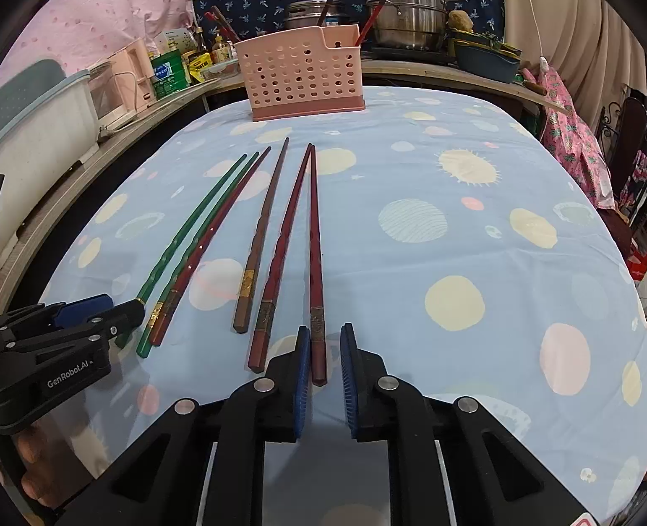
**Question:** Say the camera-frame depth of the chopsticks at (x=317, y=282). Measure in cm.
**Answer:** 15.0 centimetres

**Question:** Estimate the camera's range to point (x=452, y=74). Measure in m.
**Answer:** 0.488 metres

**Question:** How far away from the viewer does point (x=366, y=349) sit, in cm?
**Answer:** 12.2 centimetres

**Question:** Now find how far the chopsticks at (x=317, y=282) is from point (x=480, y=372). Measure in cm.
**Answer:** 10.3 centimetres

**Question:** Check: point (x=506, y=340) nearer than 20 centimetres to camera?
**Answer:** yep

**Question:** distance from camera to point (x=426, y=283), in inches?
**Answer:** 5.5 inches

